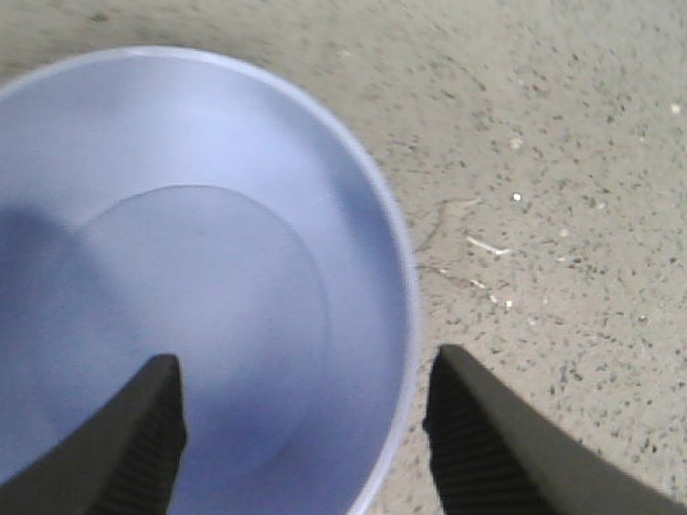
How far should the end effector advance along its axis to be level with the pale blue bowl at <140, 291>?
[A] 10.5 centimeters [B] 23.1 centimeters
A
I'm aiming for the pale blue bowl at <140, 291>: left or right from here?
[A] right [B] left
B
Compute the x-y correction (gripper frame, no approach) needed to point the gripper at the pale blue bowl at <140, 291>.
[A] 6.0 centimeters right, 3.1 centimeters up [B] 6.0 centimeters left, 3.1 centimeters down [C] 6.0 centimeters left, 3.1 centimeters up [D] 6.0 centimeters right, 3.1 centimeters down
B
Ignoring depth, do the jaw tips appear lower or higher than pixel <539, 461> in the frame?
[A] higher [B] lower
A
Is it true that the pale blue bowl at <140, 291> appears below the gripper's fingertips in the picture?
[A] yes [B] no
B
